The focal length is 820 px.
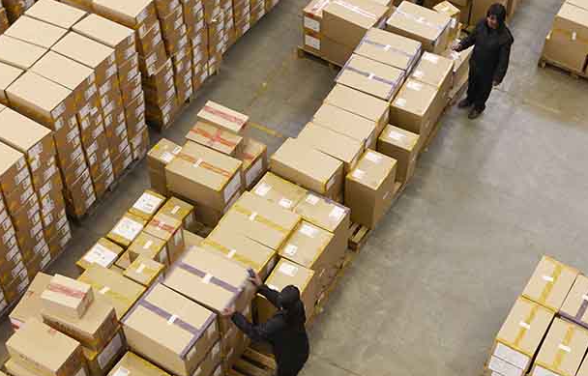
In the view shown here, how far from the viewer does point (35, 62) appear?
23.8 ft

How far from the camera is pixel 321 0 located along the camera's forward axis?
9.35 metres

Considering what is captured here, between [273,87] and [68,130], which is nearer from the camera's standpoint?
[68,130]

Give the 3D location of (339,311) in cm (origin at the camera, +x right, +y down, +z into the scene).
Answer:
(42, 112, 740)

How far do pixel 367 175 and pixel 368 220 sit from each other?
500mm

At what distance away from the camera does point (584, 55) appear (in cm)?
939

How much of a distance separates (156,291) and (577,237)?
169 inches

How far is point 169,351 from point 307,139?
102 inches

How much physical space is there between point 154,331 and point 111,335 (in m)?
0.38

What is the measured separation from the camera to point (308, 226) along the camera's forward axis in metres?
7.05

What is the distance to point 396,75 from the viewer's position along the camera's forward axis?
8323mm

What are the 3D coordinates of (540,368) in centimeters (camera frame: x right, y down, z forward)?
(196, 144, 634)

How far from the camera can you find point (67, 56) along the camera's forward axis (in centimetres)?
729

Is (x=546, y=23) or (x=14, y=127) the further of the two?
(x=546, y=23)

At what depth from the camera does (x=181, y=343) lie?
5.97 m

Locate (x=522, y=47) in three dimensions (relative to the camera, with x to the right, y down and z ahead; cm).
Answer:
(283, -174, 1007)

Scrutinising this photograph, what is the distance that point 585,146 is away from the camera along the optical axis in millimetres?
8943

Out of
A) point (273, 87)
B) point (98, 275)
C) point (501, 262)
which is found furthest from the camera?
point (273, 87)

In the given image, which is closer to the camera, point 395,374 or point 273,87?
point 395,374

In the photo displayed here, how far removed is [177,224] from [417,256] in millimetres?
2317

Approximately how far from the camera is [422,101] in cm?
820

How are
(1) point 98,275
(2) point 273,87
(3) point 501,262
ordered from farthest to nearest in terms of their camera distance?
(2) point 273,87, (3) point 501,262, (1) point 98,275

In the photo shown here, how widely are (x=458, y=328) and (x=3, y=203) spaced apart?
3.98m
